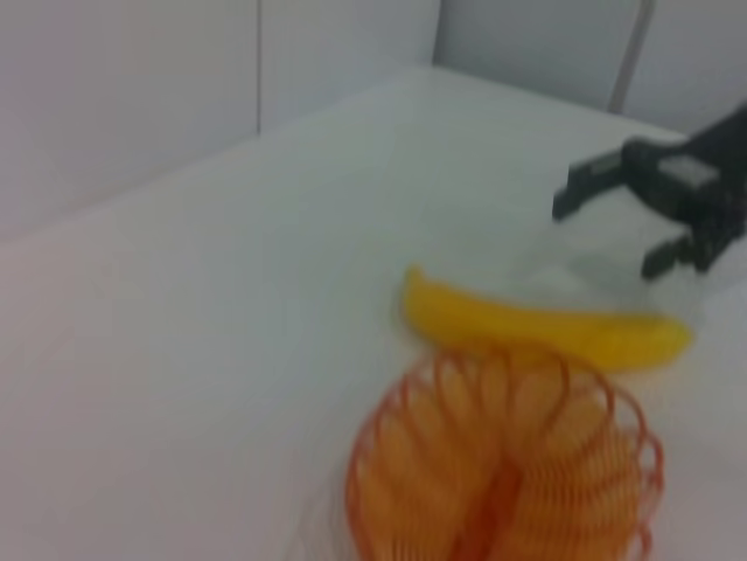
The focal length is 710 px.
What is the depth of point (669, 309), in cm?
51.2
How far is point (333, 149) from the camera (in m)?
0.687
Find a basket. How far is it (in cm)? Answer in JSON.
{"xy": [508, 469], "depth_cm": 35.0}
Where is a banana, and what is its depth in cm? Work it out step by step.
Position in the image: (543, 329)
Endpoints: (402, 301), (677, 356)
Span in pixels = √((677 − 402)² + (356 − 301)²) = 280 px
Actual span ≈ 17.4 cm
Distance = focal length × actual span / span in pixels = 710 × 17.4 / 280 = 44.1 cm
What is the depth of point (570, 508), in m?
0.329
